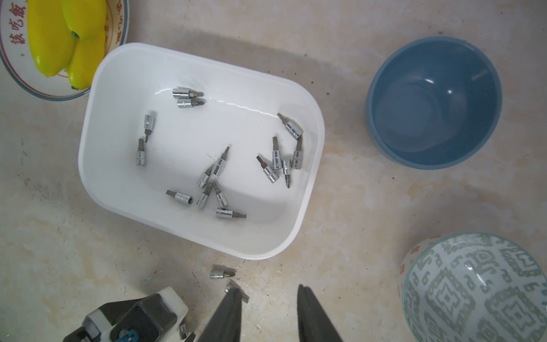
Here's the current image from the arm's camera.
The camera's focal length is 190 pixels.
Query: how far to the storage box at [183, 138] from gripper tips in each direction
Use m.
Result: Getting the fingertips onto the storage box requires moving 0.119 metres to the left, 0.018 metres up and 0.190 metres forward.
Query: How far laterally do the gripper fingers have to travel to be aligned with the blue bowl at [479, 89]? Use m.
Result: Centering the tool tip on the blue bowl calls for a sideways translation of 0.200 metres to the right.
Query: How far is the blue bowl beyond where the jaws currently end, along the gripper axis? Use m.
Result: Along the tool axis, the blue bowl sits beyond the tool tip by 0.140 metres.
